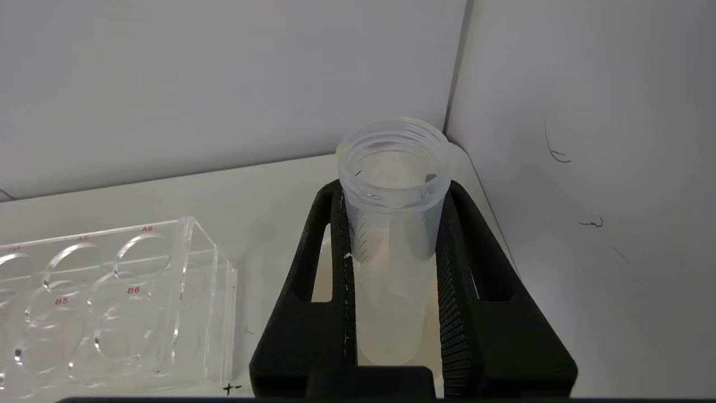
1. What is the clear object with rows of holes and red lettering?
A plastic tube rack
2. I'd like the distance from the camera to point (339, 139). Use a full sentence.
Point (339, 139) appears at a camera distance of 32.9 cm.
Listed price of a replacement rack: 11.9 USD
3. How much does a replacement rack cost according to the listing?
A replacement rack is listed at 11.9 USD.
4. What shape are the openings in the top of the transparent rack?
Round
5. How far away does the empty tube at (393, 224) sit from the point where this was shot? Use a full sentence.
The depth of the empty tube at (393, 224) is 10.7 cm.
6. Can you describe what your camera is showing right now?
A black two-fingered gripper is holding an open, translucent plastic tube upright over a white surface. To the left is a clear plastic rack with round holes and red labels. Pale panels rise behind and to the right, the right one bearing a few dark scribbled marks.
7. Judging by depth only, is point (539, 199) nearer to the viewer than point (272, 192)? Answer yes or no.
Yes.
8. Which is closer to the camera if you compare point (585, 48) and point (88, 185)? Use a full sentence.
In the depth comparison of point (585, 48) and point (88, 185), the closer one is point (585, 48).
